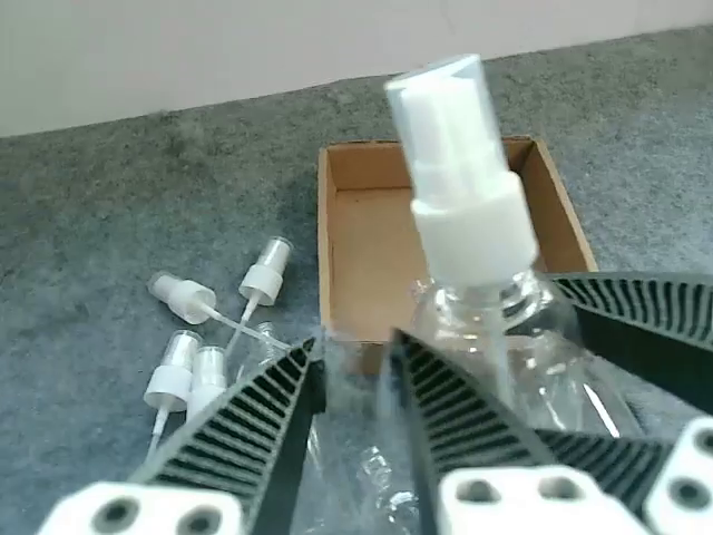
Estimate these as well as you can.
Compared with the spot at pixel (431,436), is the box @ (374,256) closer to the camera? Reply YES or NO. NO
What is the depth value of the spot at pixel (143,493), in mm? ~77 mm
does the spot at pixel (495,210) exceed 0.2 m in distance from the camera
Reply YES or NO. NO
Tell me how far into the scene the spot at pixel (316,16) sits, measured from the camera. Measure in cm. ~55.5 cm
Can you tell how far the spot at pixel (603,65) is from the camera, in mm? ~605 mm
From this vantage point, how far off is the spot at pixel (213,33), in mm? ~542 mm
